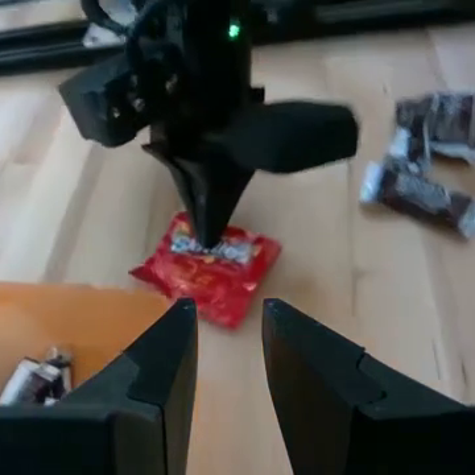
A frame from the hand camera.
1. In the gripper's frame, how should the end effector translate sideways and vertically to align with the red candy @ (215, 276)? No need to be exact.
6 mm right and 64 mm down
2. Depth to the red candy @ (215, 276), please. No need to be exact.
Roughly 285 mm
